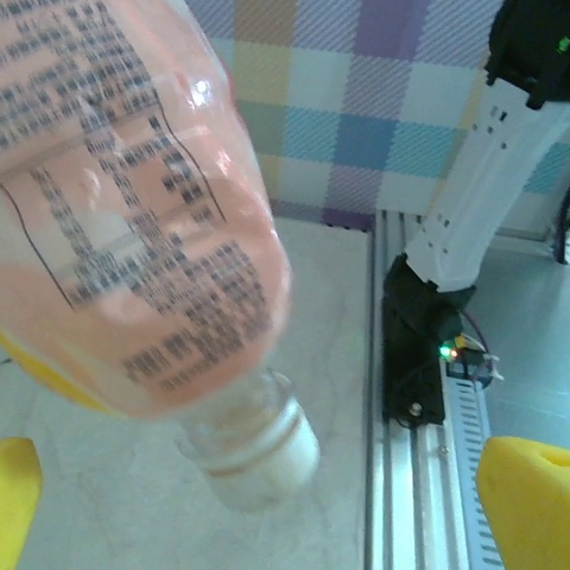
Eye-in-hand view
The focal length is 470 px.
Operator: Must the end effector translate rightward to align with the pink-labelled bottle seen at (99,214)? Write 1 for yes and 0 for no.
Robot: 0
